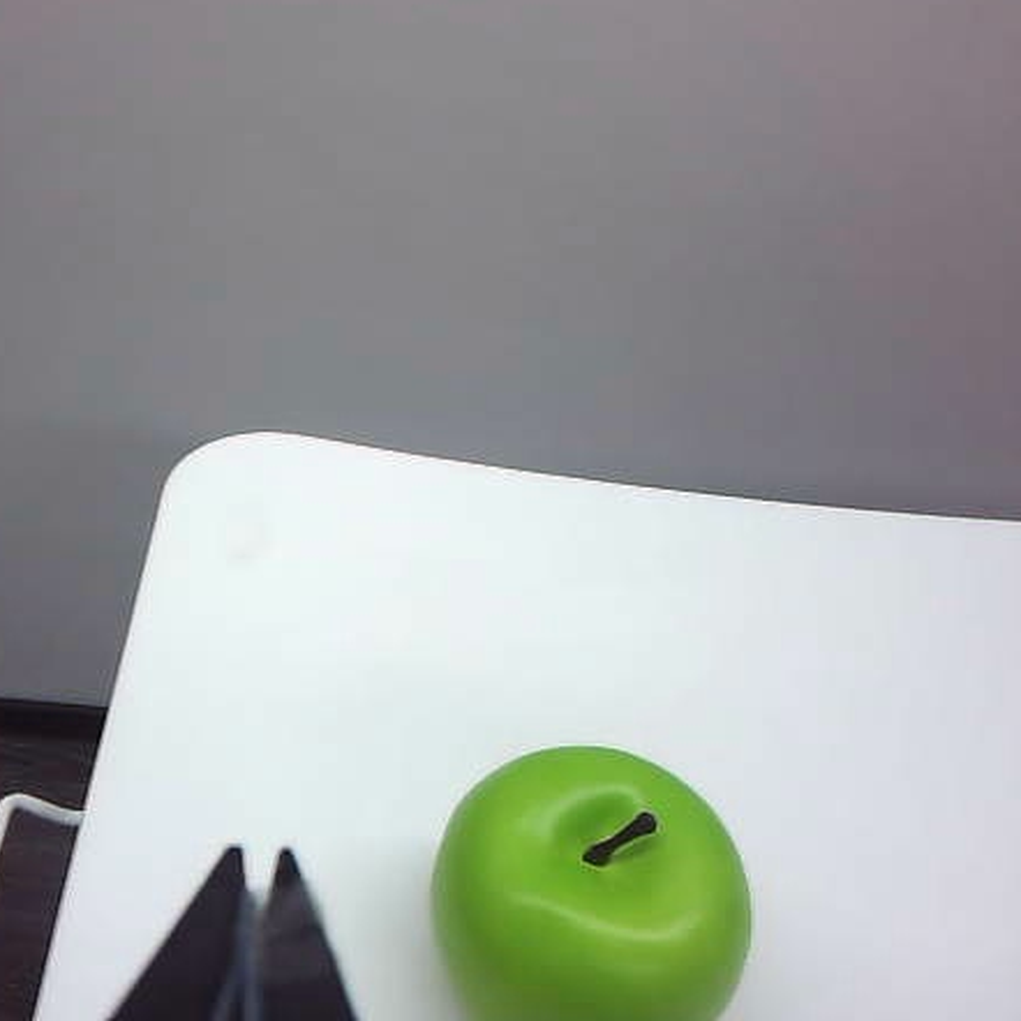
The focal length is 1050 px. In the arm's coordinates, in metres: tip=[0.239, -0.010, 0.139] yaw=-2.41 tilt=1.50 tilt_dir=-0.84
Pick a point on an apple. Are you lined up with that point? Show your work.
Apple: at (590, 883)
Where the gripper would land if lowered vertically: below the picture
Error right in the picture ~ 0.071 m
Error up in the picture ~ 0.099 m
Picture right, in the arm's axes = (cos(yaw), sin(yaw)) = (cos(-2.41), sin(-2.41)) = (-0.744, -0.668)
Picture up, in the arm's axes = (-sin(yaw), cos(yaw)) = (0.668, -0.744)
Move = error right * picture right + error up * picture up = 0.071 * (-0.744, -0.668) + 0.099 * (0.668, -0.744) = (0.013, -0.121) m
Goal = tip + move = (0.239, -0.010) + (0.013, -0.121) = (0.252, -0.131) m
Distance to move = sqrt(0.013**2 + (-0.121)**2) = 0.122 m
Lined up (within 0.02 m)? 0.122 >= 0.02, so no
